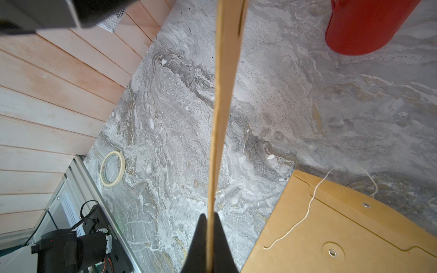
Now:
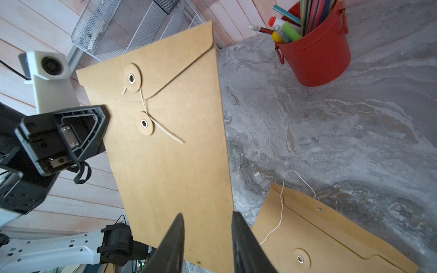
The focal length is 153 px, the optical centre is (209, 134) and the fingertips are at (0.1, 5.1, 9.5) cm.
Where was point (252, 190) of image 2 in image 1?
[266, 176]
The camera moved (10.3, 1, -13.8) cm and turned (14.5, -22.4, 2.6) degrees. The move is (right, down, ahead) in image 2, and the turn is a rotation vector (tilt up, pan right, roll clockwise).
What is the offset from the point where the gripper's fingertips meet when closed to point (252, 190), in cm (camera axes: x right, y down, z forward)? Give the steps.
Match in image 1: (266, 176)
Lens distortion: small
Corrected for the turn = (266, 176) rotated by (-14.5, 22.4, -2.6) degrees = (371, 238)
Shift in x = 371 − 252 = 119 px
Pixels from centre = 371 − 209 = 162 px
Depth = (focal length × move right − pixels from centre × move ahead) / shift = (153 × 10.3 − 162 × (-13.8)) / 119 = (1575.9 − (-2235.6)) / 119 = 3811.5 / 119 = 32.0 cm
Right of the camera ≈ 9.1 cm
Down from the camera ≈ 10.9 cm
Offset = (right, down, depth) − fingertips = (9.1, 10.9, 32.0) − (0.1, 5.1, 9.5) = (9.0, 5.8, 22.5) cm
Between the fingers? no
